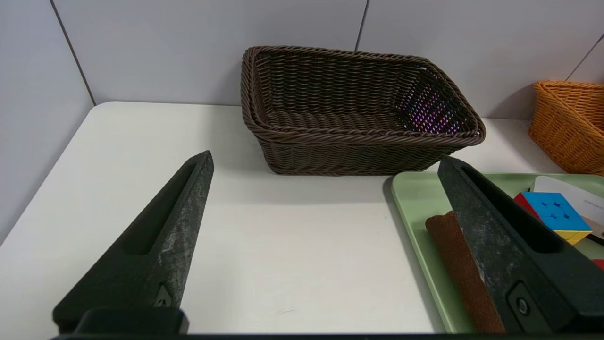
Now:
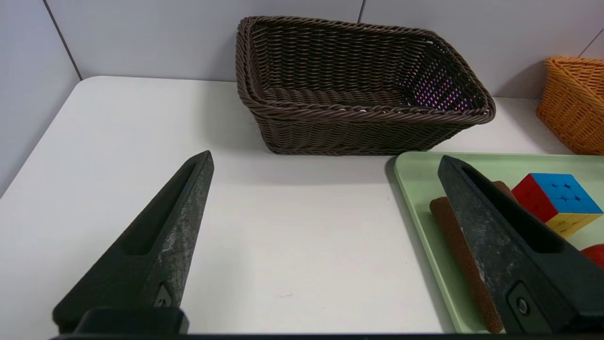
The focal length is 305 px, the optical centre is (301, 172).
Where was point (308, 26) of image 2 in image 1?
[308, 55]
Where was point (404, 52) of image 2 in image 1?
[399, 77]
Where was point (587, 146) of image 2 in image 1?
[578, 165]
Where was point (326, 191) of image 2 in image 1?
[326, 210]
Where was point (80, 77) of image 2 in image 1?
[94, 103]
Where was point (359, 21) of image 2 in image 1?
[356, 50]
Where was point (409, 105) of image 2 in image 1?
[405, 127]
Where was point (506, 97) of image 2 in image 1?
[499, 118]
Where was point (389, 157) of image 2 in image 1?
[386, 177]
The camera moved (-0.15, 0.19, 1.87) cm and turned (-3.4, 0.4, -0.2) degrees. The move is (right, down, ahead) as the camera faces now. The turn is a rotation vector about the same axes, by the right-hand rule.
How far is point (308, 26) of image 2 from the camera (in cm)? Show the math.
Match in image 1: (308, 55)
Lens distortion: small
With the camera's turn undone = (308, 55) rotated by (3.4, -0.4, 0.2) degrees = (306, 34)
Disparity in y = 34 - 26 = 8 px, too small to triangulate
Estimated depth ~ 41.6 cm
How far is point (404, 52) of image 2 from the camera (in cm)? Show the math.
Match in image 1: (399, 77)
Lens distortion: small
With the camera's turn undone = (399, 77) rotated by (3.4, -0.4, 0.2) degrees = (399, 57)
Disparity in x = 399 - 404 = -5 px, too small to triangulate
Estimated depth ~ 46.1 cm
